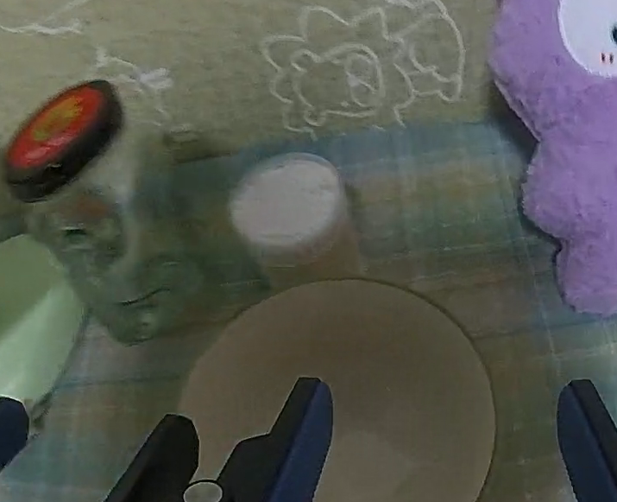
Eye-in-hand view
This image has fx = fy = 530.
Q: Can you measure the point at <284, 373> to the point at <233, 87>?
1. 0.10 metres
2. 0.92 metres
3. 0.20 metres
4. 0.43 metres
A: 3
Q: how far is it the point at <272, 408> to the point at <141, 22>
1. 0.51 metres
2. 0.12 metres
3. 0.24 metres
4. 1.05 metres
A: 3
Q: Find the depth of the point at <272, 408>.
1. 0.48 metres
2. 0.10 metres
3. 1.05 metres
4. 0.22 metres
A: 4
